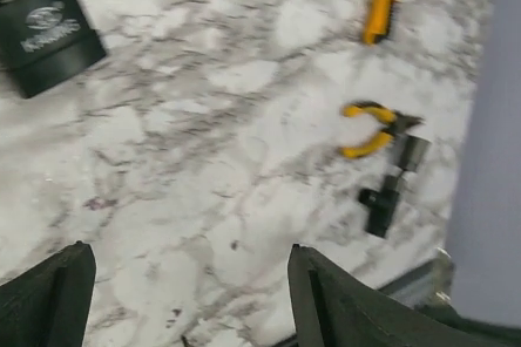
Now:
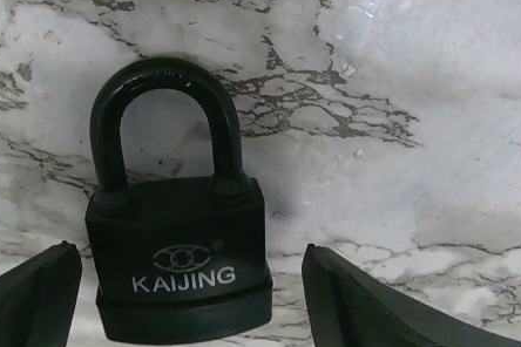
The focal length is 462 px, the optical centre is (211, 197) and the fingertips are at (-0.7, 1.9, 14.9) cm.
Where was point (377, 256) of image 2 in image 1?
[147, 21]
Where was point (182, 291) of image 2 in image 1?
[53, 42]
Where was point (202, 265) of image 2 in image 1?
[58, 20]
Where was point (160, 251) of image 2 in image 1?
[28, 16]
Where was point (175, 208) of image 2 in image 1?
out of view
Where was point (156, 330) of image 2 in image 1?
[47, 76]
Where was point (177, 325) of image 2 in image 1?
[61, 66]
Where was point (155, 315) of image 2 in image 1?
[46, 64]
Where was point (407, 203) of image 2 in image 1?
out of view
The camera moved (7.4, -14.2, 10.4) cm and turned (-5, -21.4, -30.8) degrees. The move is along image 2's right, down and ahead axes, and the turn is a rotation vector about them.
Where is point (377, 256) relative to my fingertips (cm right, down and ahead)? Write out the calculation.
In image 1: (147, 21)
Lens distortion: small
Corrected for the turn = (147, 21) rotated by (5, 21.4, 30.8) degrees = (437, 2)
Disparity in y = 2 - 256 = -254 px
Pixels from centre = 2 - 197 = -195 px
Depth = (focal length * move down - pixels from centre * move ahead) / disparity = (462 * (-14.2) - (-195) * 10.4) / (-254) = (-6560.4 - (-2028)) / (-254) = -4532.4 / (-254) = 17.8 cm
Right of the camera = (x - centre x) * depth / focal length = (377 - 211) * 17.8 / 462 = 6.4 cm
Down from the camera = (y - centre y) * depth / focal length = (256 - 197) * 17.8 / 462 = 2.3 cm
From the fingertips = (right, down, depth) - fingertips = (6.4, 2.3, 17.8) - (-0.7, 1.9, 14.9) = (7.1, 0.4, 2.9) cm
Would the fingertips close on that exact spot? no
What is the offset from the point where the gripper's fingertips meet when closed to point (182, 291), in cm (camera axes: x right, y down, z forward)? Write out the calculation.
In image 1: (53, 42)
Lens distortion: small
Corrected for the turn = (53, 42) rotated by (5, 21.4, 30.8) degrees = (334, -14)
Disparity in y = -14 - 291 = -305 px
Pixels from centre = -14 - 197 = -211 px
Depth = (focal length * move down - pixels from centre * move ahead) / disparity = (462 * (-14.2) - (-211) * 10.4) / (-305) = (-6560.4 - (-2194.4)) / (-305) = -4366 / (-305) = 14.3 cm
Right of the camera = (x - centre x) * depth / focal length = (182 - 211) * 14.3 / 462 = -0.9 cm
Down from the camera = (y - centre y) * depth / focal length = (291 - 197) * 14.3 / 462 = 2.9 cm
From the fingertips = (right, down, depth) - fingertips = (-0.9, 2.9, 14.3) - (-0.7, 1.9, 14.9) = (-0.2, 1.0, -0.6) cm
Would the fingertips close on that exact spot? yes
